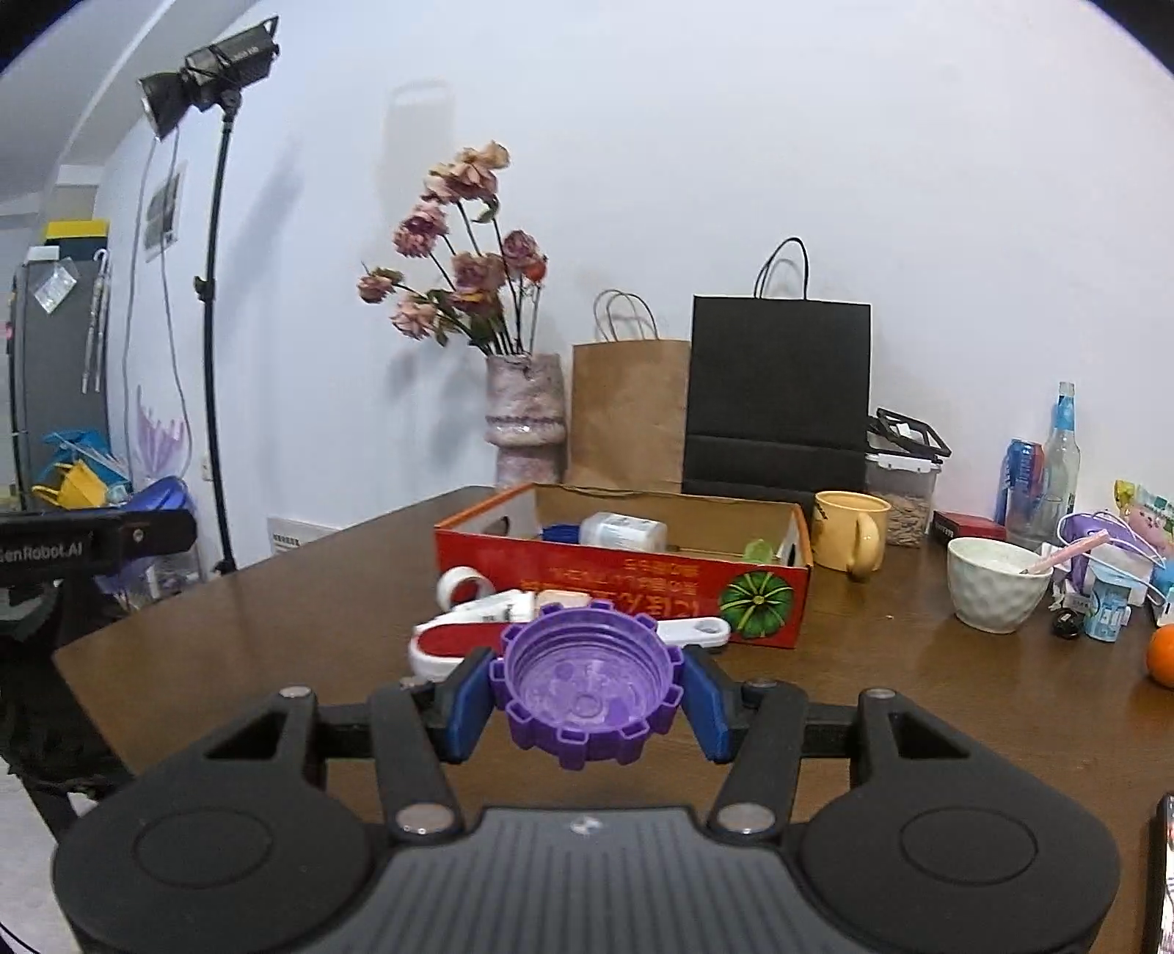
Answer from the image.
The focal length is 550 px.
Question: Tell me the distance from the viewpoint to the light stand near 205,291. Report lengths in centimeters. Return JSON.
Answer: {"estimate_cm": 78.0}

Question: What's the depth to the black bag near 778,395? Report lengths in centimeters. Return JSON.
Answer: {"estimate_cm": 68.4}

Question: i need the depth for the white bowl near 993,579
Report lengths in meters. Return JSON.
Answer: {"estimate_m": 0.385}

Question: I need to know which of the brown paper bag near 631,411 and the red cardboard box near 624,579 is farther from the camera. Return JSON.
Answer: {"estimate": "brown paper bag"}

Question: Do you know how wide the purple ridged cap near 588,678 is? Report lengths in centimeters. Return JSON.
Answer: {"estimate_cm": 4.5}

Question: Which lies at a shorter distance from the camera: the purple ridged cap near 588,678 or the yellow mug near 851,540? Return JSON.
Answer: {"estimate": "purple ridged cap"}

